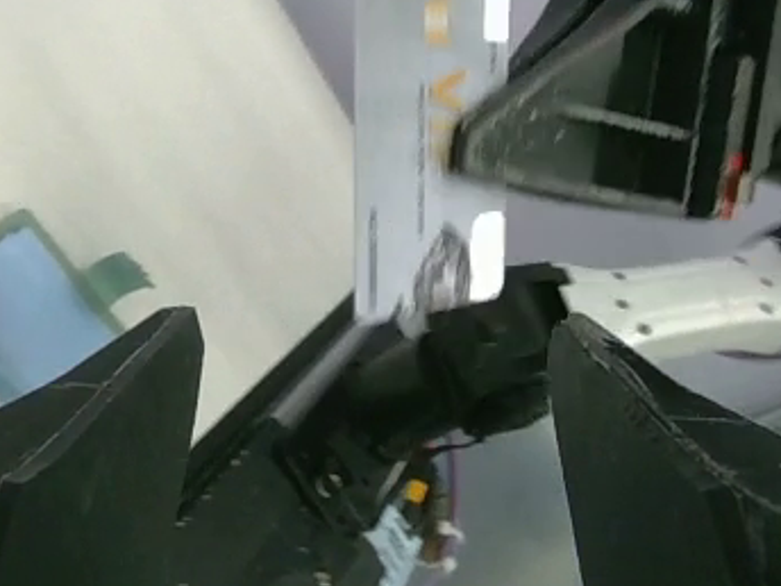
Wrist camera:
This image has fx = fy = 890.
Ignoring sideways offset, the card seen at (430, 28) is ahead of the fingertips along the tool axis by 10cm.
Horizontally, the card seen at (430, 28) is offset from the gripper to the right.
